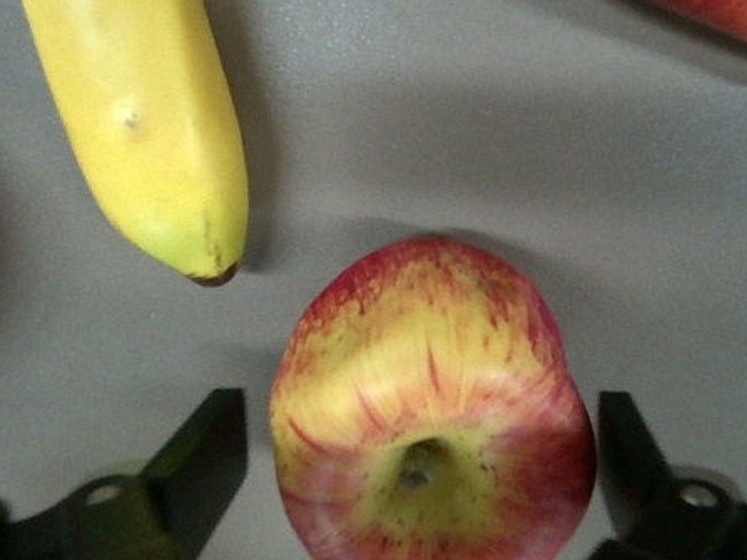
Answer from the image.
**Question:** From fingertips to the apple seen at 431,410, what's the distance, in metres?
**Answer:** 0.052 metres

